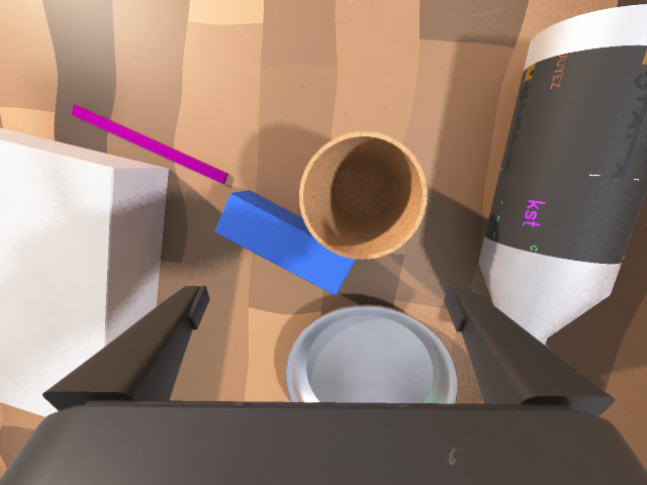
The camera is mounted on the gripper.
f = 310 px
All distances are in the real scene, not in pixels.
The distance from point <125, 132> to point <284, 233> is 14.9 centimeters.
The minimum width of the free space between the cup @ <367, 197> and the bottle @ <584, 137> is 5.0 centimeters.
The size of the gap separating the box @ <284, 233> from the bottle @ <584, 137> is 7.7 centimeters.
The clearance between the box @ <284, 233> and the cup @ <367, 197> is 1.1 centimeters.
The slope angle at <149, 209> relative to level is 90 degrees.
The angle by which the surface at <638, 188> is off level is 28 degrees.
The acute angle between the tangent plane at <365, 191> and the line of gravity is 90 degrees.
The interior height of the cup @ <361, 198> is 7.2 centimeters.
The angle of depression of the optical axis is 75 degrees.
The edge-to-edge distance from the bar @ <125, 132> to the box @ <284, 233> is 1.9 centimeters.
